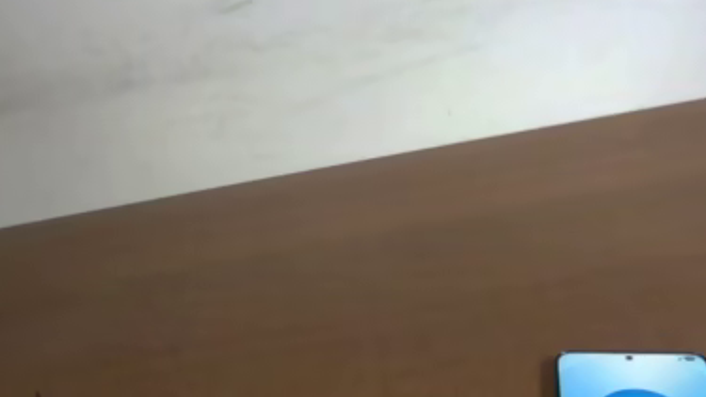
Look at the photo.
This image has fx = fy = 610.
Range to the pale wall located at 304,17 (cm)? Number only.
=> 57.5
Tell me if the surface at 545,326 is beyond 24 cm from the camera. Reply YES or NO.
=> YES
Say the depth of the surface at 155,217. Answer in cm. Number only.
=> 60.0
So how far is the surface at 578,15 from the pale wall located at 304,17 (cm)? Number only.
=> 25.8
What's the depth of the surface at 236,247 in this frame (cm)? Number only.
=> 51.9
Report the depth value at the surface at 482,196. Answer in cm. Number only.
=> 52.6
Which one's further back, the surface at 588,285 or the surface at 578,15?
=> surface at 578,15
